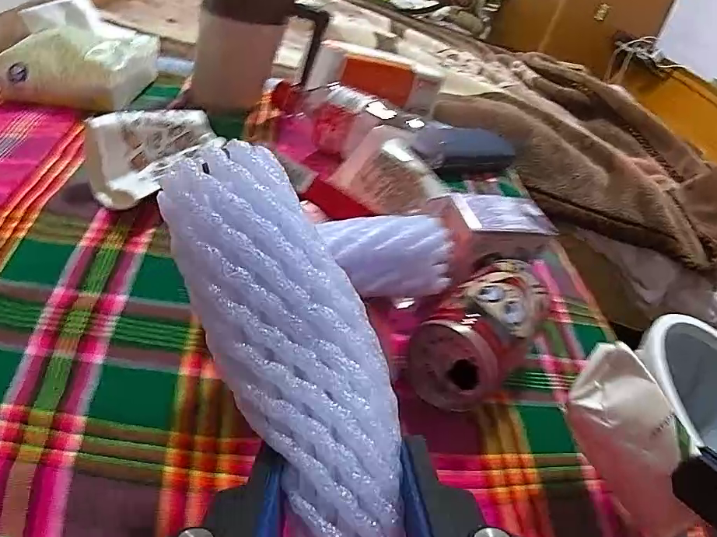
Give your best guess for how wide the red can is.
approx. 4.5 cm

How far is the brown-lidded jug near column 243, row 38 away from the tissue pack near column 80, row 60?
approx. 13.9 cm

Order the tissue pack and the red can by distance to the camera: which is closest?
the red can

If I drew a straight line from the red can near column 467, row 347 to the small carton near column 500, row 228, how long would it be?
approx. 10.2 cm

